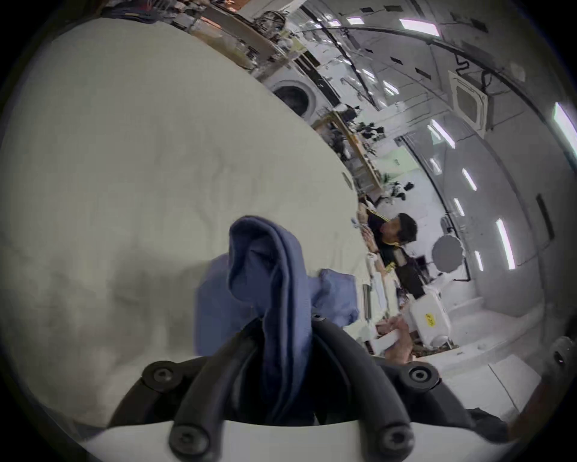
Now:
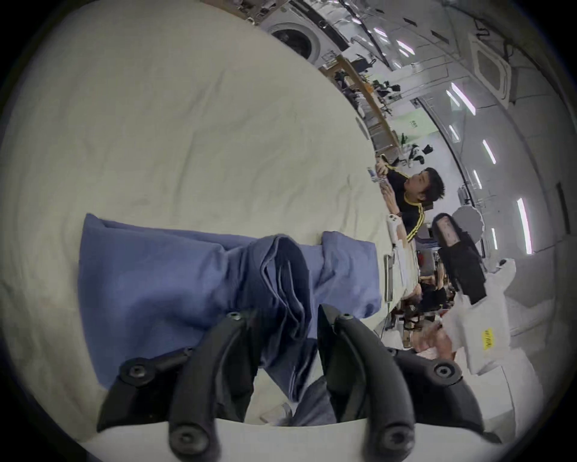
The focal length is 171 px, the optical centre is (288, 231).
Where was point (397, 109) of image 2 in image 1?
[381, 149]
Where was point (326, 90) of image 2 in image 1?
[320, 151]
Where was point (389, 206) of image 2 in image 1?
[368, 245]
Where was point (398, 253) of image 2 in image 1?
[375, 282]
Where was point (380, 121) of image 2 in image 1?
[364, 165]
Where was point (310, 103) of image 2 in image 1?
[310, 172]
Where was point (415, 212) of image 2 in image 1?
[392, 250]
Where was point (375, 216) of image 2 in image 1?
[355, 255]
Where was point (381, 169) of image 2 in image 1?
[362, 216]
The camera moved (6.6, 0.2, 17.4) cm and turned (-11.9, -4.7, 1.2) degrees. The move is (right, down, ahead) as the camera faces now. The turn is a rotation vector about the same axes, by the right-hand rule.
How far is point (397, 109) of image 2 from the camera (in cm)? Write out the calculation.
Match in image 1: (381, 149)
Lens distortion: too large to triangulate
Depth ≈ 425.8 cm
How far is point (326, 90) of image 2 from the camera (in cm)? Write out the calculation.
Match in image 1: (320, 151)
Lens distortion: too large to triangulate
Depth ≈ 56.7 cm
